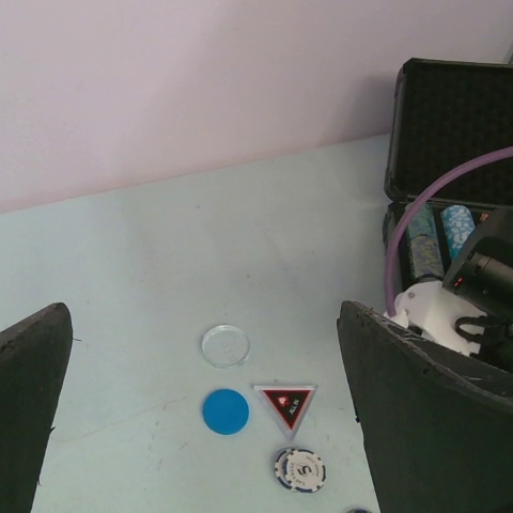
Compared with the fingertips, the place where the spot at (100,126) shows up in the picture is higher.
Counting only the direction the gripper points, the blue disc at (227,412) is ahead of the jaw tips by 11 centimeters.
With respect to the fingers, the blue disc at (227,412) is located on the right.
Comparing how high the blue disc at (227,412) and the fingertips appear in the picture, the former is lower.
